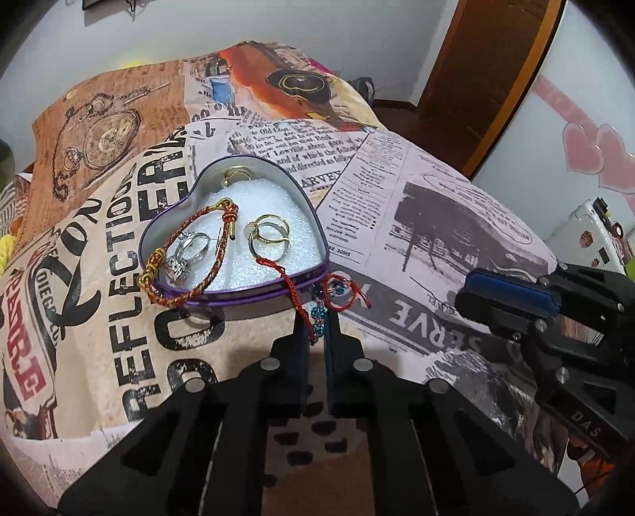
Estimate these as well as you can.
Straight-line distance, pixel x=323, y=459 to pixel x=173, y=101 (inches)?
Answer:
Approx. 19.2 inches
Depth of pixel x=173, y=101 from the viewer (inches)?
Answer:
Approx. 11.8 inches
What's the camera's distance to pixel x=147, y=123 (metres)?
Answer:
Approx. 0.285 metres
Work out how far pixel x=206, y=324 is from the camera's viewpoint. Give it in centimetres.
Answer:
Approx. 11.9 centimetres
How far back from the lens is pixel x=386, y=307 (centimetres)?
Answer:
Approx. 13.3 centimetres
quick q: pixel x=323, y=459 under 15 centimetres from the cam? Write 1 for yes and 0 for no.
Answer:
1
